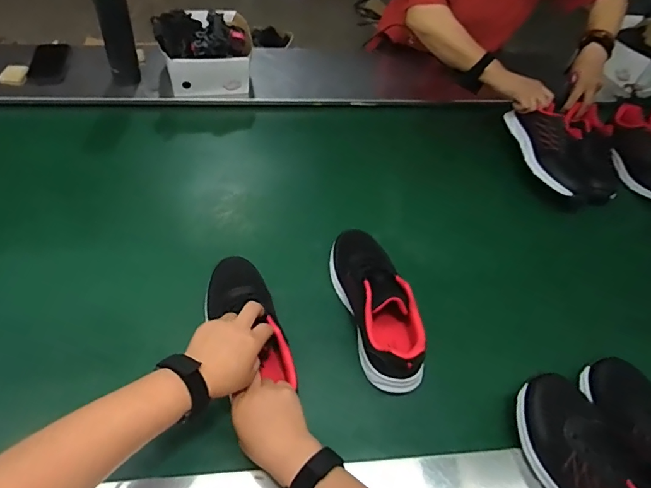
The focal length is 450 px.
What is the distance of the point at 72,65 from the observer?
0.999 metres

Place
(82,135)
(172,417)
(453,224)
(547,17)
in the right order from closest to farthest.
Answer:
(172,417) < (453,224) < (82,135) < (547,17)

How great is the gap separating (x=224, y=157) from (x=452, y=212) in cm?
45.7

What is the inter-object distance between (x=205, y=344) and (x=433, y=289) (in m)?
0.377

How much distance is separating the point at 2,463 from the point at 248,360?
233 mm

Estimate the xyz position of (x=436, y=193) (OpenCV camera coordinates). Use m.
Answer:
(0.191, -0.087, 0.804)

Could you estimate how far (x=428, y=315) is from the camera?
2.223ft

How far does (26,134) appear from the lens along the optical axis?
2.758 ft

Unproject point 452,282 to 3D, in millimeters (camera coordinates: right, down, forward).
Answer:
(191, 59, 703)

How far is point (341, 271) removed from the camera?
690 millimetres

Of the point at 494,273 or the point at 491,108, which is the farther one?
the point at 491,108

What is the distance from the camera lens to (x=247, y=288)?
632 mm

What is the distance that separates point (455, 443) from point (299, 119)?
731 mm

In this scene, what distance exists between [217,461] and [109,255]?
40.3cm

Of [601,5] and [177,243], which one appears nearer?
[177,243]

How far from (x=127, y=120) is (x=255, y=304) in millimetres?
621

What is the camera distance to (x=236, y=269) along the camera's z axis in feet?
2.134

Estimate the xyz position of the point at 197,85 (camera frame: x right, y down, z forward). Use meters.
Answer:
(-0.285, -0.351, 0.967)

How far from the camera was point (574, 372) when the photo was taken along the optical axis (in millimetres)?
628

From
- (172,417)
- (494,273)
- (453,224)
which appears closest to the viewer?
(172,417)

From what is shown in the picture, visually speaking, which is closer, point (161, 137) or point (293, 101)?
point (161, 137)

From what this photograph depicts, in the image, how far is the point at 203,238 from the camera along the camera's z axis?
78.1cm

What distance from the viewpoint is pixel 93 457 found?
0.342 metres
